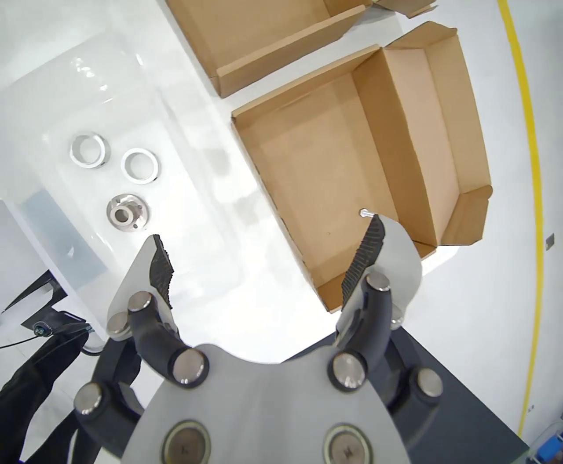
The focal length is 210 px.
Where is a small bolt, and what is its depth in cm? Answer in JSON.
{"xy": [365, 214], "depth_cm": 36.0}
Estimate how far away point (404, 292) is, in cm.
8.2
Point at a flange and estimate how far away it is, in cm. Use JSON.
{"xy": [128, 214], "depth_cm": 30.2}
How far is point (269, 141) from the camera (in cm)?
31.9
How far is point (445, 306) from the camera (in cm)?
133.7
